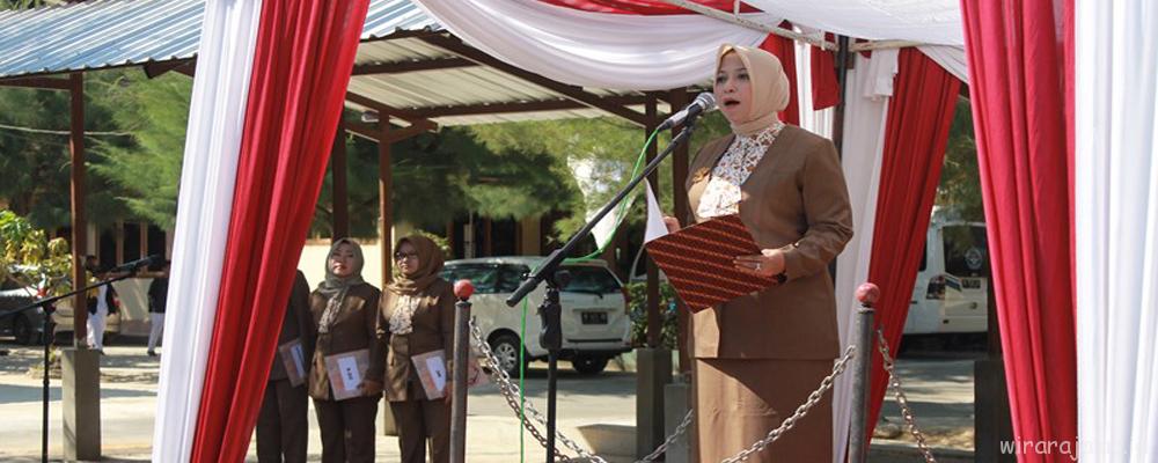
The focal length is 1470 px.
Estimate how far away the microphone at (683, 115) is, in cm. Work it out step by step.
Opposite edges: (656, 129), (714, 96)
Real size across the line of sight ≈ 23.2 cm
Size in the image = √((714 − 656)² + (129 − 96)²) = 67 px
Distance from the camera = focal length × real size / size in the image = 1470 × 23.2 / 67 = 509.0 cm
